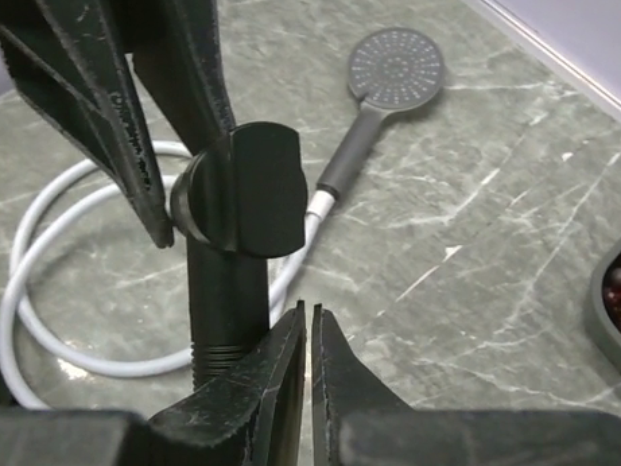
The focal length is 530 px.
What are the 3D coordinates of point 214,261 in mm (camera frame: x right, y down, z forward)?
(-22, 7, 121)

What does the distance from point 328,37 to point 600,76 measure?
1.162ft

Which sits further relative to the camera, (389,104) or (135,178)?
(389,104)

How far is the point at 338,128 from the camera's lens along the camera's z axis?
2.113ft

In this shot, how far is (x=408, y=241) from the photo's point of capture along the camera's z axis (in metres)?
0.575

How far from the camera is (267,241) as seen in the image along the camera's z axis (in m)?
0.103

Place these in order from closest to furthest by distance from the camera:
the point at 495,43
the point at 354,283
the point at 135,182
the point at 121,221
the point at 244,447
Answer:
the point at 244,447, the point at 135,182, the point at 354,283, the point at 121,221, the point at 495,43

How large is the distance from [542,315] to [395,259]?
0.532 ft

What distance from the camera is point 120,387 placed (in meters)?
0.509

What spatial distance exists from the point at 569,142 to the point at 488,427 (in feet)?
2.241

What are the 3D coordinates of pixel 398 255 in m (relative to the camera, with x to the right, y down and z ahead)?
(0.095, 0.024, 0.568)

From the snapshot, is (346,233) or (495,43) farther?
(495,43)

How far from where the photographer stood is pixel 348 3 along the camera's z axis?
74.1 cm

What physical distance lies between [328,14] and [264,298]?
2.225 ft

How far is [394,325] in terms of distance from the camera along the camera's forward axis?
53.3 cm

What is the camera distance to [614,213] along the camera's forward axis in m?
0.589

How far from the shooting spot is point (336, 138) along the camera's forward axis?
63.8cm

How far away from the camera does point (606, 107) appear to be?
65.7 centimetres

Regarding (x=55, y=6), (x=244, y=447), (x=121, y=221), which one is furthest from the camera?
(x=121, y=221)

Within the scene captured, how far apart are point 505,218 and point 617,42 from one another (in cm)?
26.2

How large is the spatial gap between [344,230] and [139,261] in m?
0.222

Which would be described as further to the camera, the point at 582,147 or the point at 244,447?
the point at 582,147

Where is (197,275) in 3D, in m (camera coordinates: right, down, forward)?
(-0.027, 0.010, 0.126)
